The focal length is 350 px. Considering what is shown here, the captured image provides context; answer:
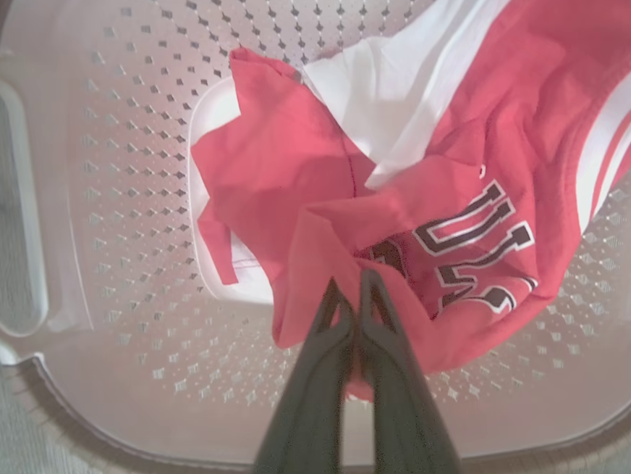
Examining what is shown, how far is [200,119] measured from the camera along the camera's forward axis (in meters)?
0.230

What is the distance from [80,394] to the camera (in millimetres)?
170

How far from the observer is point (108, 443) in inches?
6.07

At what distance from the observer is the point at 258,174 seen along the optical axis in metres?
0.205

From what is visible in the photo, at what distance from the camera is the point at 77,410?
166 millimetres

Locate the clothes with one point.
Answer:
(484, 115)

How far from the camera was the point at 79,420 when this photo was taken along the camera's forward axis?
6.44 inches
